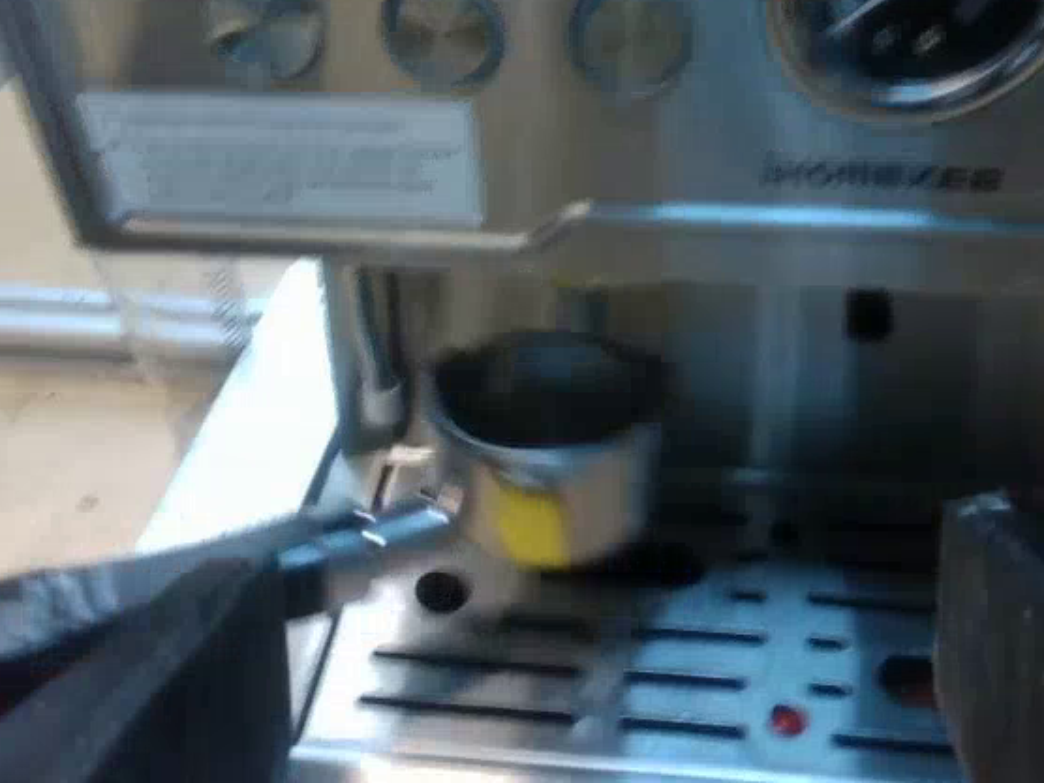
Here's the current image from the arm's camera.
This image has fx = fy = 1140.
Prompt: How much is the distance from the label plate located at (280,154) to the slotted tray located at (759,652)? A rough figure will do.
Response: Around 22 cm.

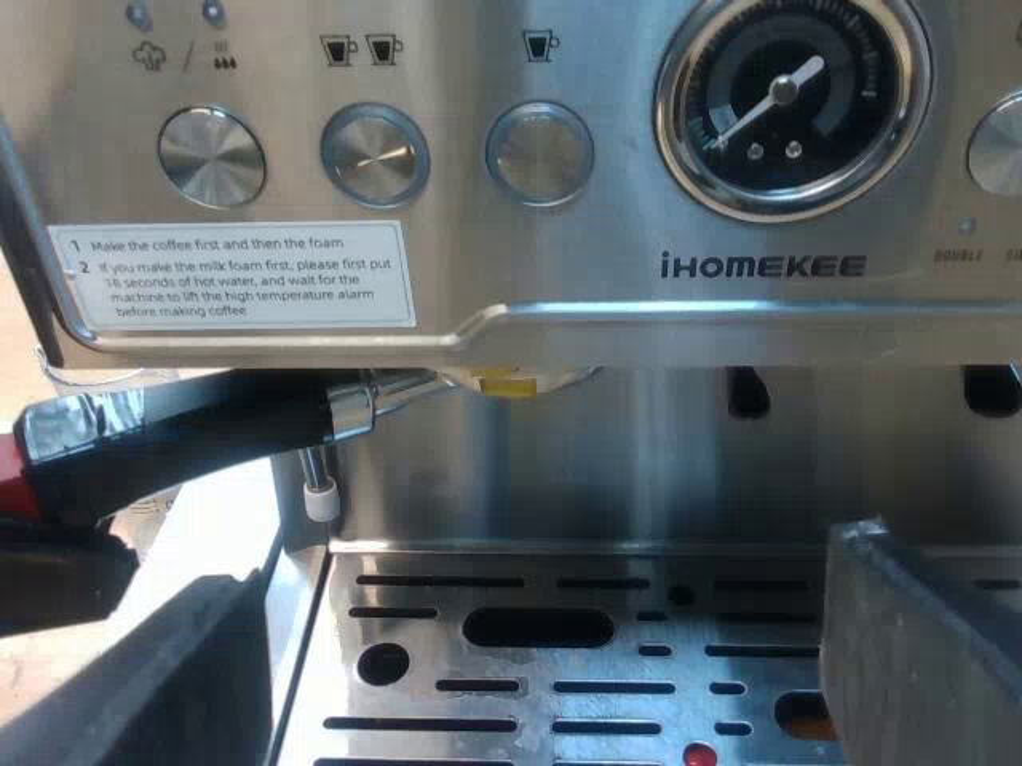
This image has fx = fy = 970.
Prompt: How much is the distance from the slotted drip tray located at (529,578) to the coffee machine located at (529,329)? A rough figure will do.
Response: Around 20 cm.

